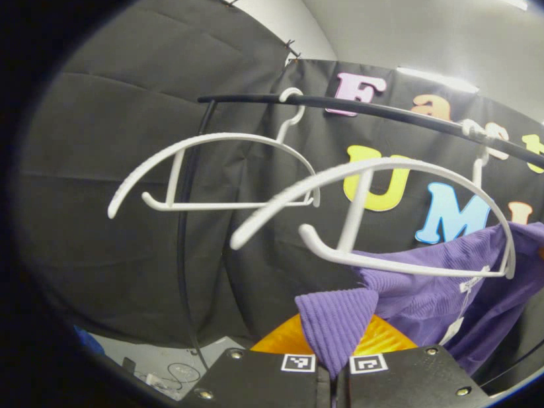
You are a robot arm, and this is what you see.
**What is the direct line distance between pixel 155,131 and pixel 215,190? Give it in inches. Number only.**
18

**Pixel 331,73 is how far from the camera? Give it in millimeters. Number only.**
1072

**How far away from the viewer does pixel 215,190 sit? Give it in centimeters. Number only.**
104

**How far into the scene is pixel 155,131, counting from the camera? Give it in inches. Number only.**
29

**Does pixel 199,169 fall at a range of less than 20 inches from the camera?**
no

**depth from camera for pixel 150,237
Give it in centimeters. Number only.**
83

